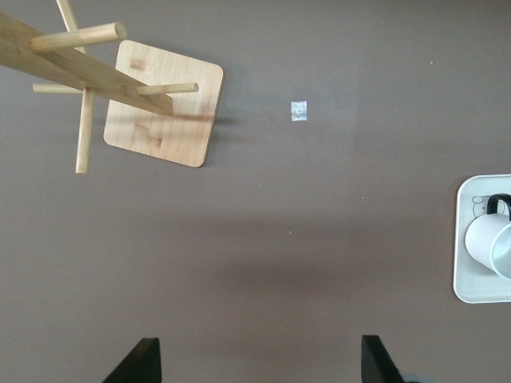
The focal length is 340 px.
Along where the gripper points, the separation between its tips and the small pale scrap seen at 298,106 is 38.9 cm.
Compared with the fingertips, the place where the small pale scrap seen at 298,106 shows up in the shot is higher.
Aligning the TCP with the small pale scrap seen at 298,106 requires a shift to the right.
